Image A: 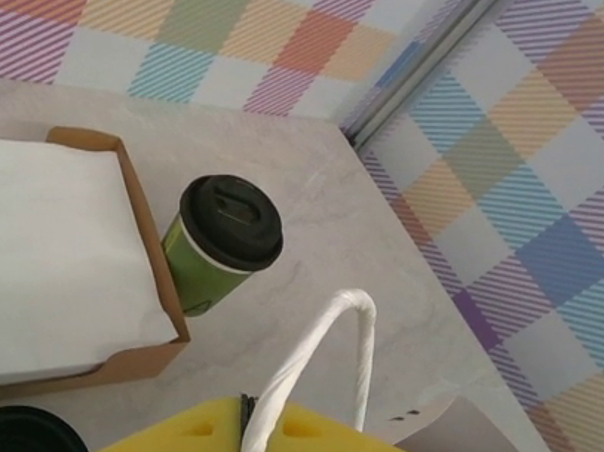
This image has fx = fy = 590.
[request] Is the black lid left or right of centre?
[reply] left
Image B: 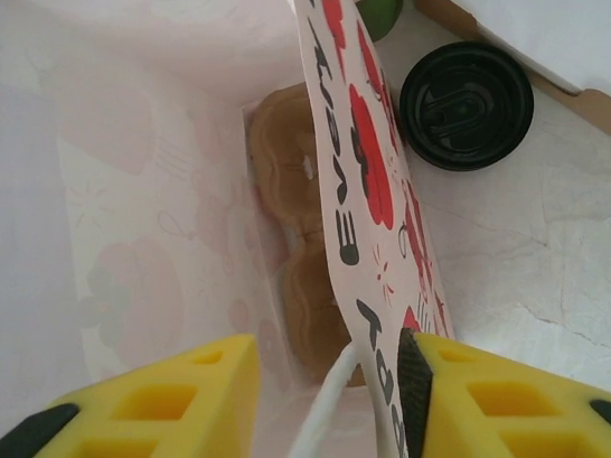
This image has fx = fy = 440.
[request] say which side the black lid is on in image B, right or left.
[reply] right
